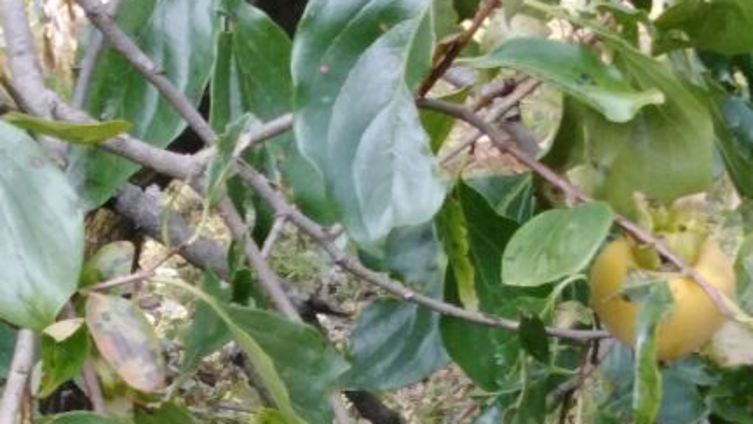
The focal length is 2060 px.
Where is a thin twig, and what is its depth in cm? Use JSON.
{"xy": [577, 196], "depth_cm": 85.3}
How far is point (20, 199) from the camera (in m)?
0.793
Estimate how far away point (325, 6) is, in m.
0.829
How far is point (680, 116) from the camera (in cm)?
86.7
